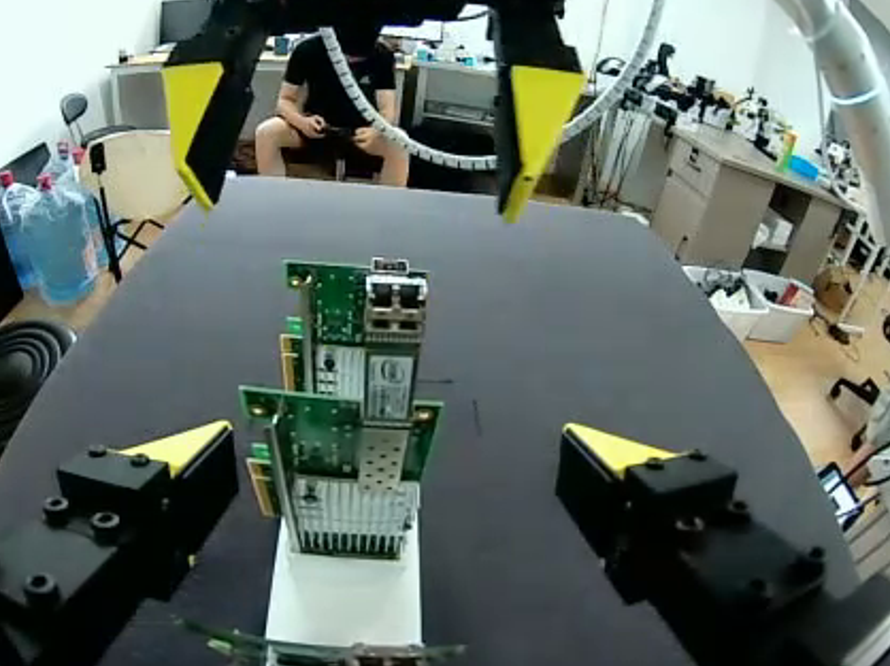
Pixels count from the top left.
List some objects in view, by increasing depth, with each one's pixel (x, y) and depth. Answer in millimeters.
green circuit board: [316, 435], 143 mm
green circuit board: [335, 303], 206 mm
white storage bin: [739, 320], 1464 mm
grey cabinet: [707, 211], 1564 mm
black chair: [73, 107], 1752 mm

